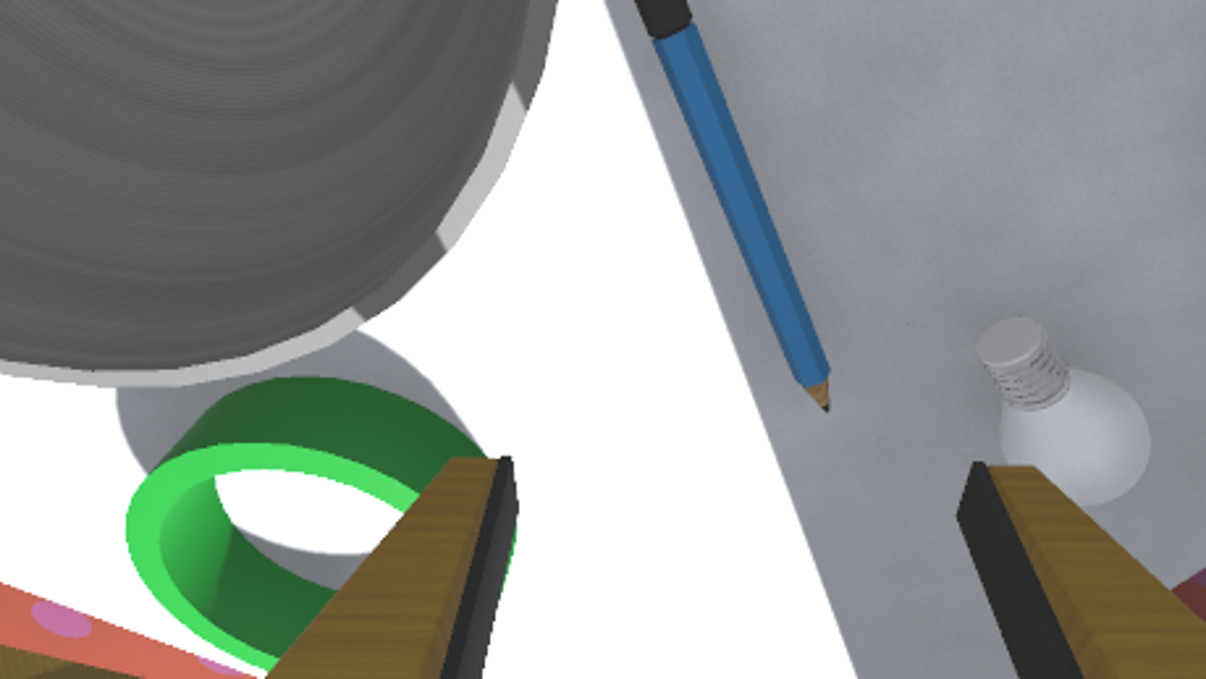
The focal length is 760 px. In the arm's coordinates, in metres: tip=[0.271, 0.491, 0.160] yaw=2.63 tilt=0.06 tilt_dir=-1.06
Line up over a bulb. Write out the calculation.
Bulb: pixel (1063, 415)
Going straight down, the gripper lands at: (734, 253)
Error right in the image: about 0.067 m
Error up in the image: about -0.021 m
Image right, in the arm's axes = (cos(yaw), sin(yaw)) = (cos(2.63), sin(2.63)) = (-0.872, 0.490)
Image up, in the arm's axes = (-sin(yaw), cos(yaw)) = (-0.490, -0.872)
Move = error right * image right + error up * image up = 0.067 * (-0.872, 0.490) + (-0.021) * (-0.490, -0.872) = (-0.048, 0.051) m
Target = tip + move = (0.271, 0.491) + (-0.048, 0.051) = (0.223, 0.542) m
Distance to move = sqrt((-0.048)^2 + 0.051^2) = 0.070 m
Lined up to begin with (within 0.02 m)? 0.070 >= 0.02, so no
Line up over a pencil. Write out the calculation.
Pencil: pixel (730, 174)
Going straight down, the gripper lands at: (734, 253)
Error right in the image: about -0.002 m
Error up in the image: about 0.022 m
Image right, in the arm's axes = (cos(yaw), sin(yaw)) = (cos(2.63), sin(2.63)) = (-0.872, 0.490)
Image up, in the arm's axes = (-sin(yaw), cos(yaw)) = (-0.490, -0.872)
Move = error right * image right + error up * image up = -0.002 * (-0.872, 0.490) + 0.022 * (-0.490, -0.872) = (-0.009, -0.020) m
Target = tip + move = (0.271, 0.491) + (-0.009, -0.020) = (0.262, 0.471) m
Distance to move = sqrt((-0.009)^2 + (-0.020)^2) = 0.022 m
Lined up to begin with (within 0.02 m)? 0.022 >= 0.02, so no
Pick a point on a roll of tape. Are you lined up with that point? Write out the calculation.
Roll of tape: pixel (281, 436)
Going straight down, the gripper lands at: (734, 253)
Error right in the image: about -0.098 m
Error up in the image: about -0.039 m
Image right, in the arm's axes = (cos(yaw), sin(yaw)) = (cos(2.63), sin(2.63)) = (-0.872, 0.490)
Image up, in the arm's axes = (-sin(yaw), cos(yaw)) = (-0.490, -0.872)
Move = error right * image right + error up * image up = -0.098 * (-0.872, 0.490) + (-0.039) * (-0.490, -0.872) = (0.105, -0.014) m
Target = tip + move = (0.271, 0.491) + (0.105, -0.014) = (0.376, 0.477) m
Distance to move = sqrt(0.105^2 + (-0.014)^2) = 0.106 m
Lined up (within 0.02 m)? 0.106 >= 0.02, so no
